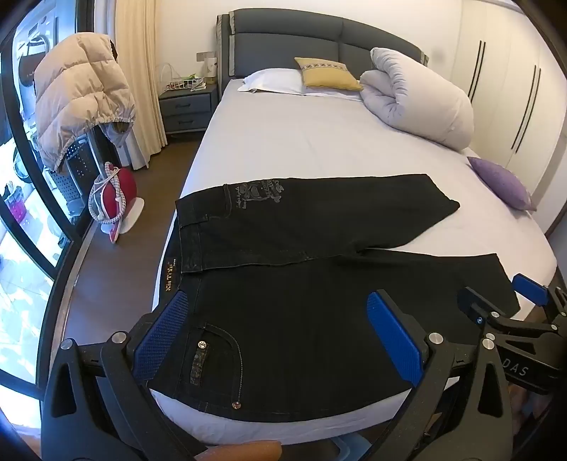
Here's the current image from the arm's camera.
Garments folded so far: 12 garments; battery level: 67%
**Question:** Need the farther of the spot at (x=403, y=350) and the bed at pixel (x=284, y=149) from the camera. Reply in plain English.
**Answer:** I'd go with the bed at pixel (x=284, y=149).

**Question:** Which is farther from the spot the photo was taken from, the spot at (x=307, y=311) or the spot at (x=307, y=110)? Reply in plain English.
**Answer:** Looks like the spot at (x=307, y=110).

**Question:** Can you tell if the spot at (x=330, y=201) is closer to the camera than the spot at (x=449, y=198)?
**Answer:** Yes.

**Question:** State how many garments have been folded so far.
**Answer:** 12 garments

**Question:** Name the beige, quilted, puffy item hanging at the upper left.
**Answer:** It looks like a puffer jacket.

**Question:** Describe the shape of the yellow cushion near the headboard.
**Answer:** Roughly rectangular, with soft corners

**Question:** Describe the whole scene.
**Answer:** A bedroom has a large bed with a white sheet, and a black garment is spread across it. Pillows and a rolled white quilt lie toward the grey headboard, with a dark nightstand to the left and white wardrobe doors to the right. Black robotic grippers with blue pads reach in from the bottom and right edges.

